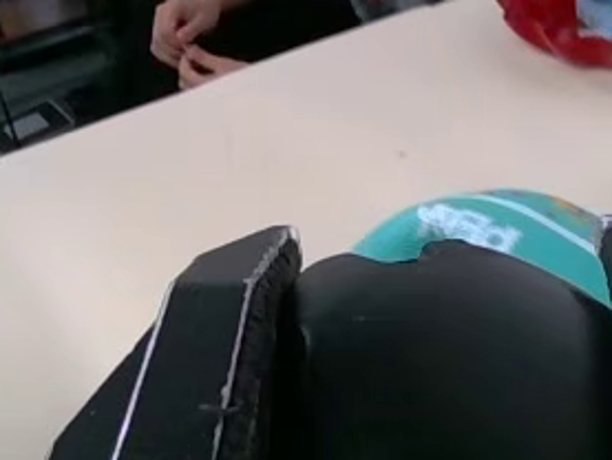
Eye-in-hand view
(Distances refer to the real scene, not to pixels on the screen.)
Give me the direct distance from the spot at (462, 337) to the spot at (409, 410). 0.4 inches
Estimate the camera's range to the spot at (162, 339). 2.8 inches
Give the depth of the spot at (462, 337) relative to the camera. 3.0 inches
Is the spot at (409, 410) less than 1.4 inches out from the lens? Return a boolean. false
From the spot at (162, 339), how far is the spot at (149, 432)? 0.4 inches
Can you tell me which is farther away, the spot at (372, 3) or the spot at (149, 432)? the spot at (372, 3)
